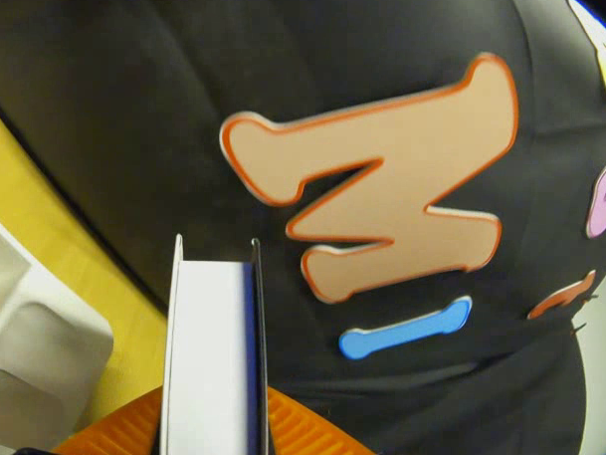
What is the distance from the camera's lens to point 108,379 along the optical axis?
1.208 ft

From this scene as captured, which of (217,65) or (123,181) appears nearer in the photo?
(217,65)

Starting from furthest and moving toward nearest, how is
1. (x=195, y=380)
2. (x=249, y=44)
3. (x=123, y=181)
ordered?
1. (x=123, y=181)
2. (x=249, y=44)
3. (x=195, y=380)

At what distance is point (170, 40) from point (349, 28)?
0.458 feet

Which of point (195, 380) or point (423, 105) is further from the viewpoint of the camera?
point (423, 105)

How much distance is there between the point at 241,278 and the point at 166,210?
0.23 metres

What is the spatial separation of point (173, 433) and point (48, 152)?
367 mm

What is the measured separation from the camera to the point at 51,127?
9.92 inches

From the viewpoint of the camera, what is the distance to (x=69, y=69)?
0.685 ft

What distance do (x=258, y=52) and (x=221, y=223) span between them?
0.651 ft

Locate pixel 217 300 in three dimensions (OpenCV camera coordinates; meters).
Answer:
(-0.035, 0.034, 0.125)

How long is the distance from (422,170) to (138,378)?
0.55 meters

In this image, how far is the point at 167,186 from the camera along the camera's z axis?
0.30 metres

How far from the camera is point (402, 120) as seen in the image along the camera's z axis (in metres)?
0.25

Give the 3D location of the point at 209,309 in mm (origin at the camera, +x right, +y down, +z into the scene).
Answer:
(-37, 38, 120)

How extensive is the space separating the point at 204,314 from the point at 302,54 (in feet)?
0.71

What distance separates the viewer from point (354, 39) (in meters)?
0.20

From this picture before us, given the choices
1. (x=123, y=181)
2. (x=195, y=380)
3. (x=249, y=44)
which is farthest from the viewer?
(x=123, y=181)

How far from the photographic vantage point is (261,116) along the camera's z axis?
0.804 ft

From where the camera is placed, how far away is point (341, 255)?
1.150 ft

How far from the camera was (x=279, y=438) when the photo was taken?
3.30 inches

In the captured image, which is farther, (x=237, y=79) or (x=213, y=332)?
(x=237, y=79)

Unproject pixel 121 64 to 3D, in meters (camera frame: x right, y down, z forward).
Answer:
(-0.143, -0.169, 0.211)
